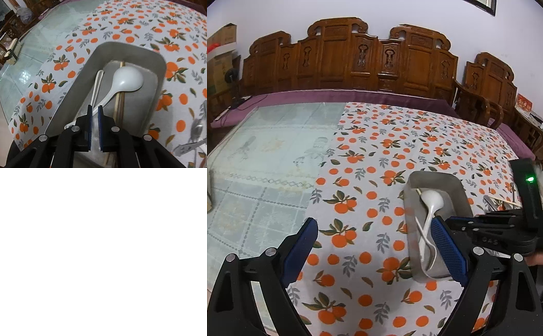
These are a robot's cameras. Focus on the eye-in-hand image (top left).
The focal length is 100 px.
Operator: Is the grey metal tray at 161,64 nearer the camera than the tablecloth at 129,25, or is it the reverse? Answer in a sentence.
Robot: The grey metal tray at 161,64 and the tablecloth at 129,25 differ in depth, and the closer of them is the grey metal tray.
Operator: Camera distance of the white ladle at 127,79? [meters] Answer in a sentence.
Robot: The camera sees the white ladle at 127,79 at a depth of 0.167 m.
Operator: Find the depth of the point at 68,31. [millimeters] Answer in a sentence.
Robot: From the lens, the point at 68,31 is about 347 mm away.
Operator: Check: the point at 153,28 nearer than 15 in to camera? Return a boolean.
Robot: True
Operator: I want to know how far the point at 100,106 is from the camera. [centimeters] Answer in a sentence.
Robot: The point at 100,106 sits 12.1 cm from the camera.
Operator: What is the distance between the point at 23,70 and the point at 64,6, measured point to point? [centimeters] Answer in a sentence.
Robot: The straight-line distance between the point at 23,70 and the point at 64,6 is 58.0 cm.
